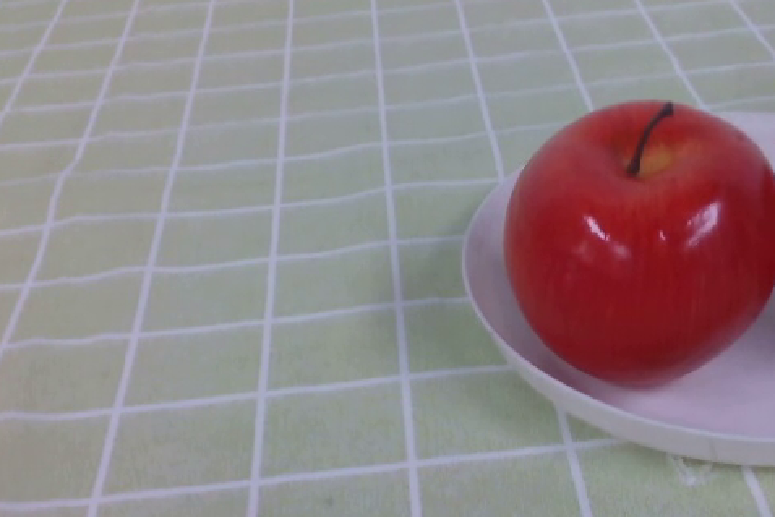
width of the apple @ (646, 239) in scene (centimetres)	8
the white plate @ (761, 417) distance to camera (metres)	0.30
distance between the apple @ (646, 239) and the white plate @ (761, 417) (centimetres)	7
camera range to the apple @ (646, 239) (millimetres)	262
